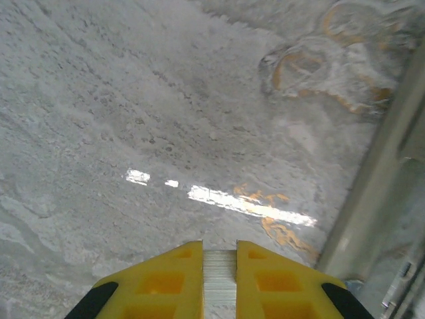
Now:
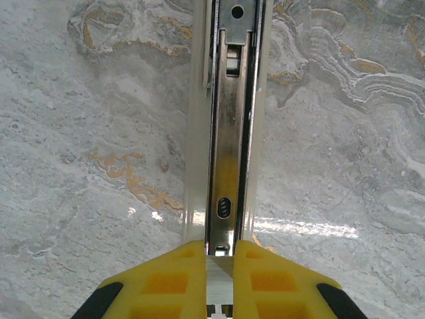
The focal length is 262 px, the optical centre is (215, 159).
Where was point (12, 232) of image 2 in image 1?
[132, 243]
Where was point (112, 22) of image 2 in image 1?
[307, 69]
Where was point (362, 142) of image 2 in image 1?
out of view
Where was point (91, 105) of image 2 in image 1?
[255, 143]
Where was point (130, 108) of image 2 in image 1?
[292, 153]
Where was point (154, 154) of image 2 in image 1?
[298, 198]
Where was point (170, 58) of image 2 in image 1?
[351, 115]
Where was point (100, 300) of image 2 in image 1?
on the gripper
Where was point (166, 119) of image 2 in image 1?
[323, 170]
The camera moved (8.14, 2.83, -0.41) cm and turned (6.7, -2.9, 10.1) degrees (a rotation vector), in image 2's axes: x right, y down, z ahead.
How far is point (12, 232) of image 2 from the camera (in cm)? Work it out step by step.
Match in image 1: (132, 243)
Lens distortion: small
Corrected for the turn = (132, 243) rotated by (-6.7, 2.9, -10.1) degrees = (162, 290)
Shift in x = 162 - 12 = 150 px
Pixels from centre = 162 - 215 = -53 px
Depth = (focal length * move right - pixels from centre * move ahead) / shift = (262 * 8.14 - (-53) * (-0.41)) / 150 = (2132.68 - 21.73) / 150 = 2110.95 / 150 = 14.1 cm
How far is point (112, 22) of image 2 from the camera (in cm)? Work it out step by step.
Match in image 1: (307, 69)
Lens distortion: small
Corrected for the turn = (307, 69) rotated by (-6.7, 2.9, -10.1) degrees = (304, 85)
Shift in x = 304 - 112 = 192 px
Pixels from centre = 304 - 215 = 89 px
Depth = (focal length * move right - pixels from centre * move ahead) / shift = (262 * 8.14 - 89 * (-0.41)) / 192 = (2132.68 - (-36.49)) / 192 = 2169.17 / 192 = 11.3 cm
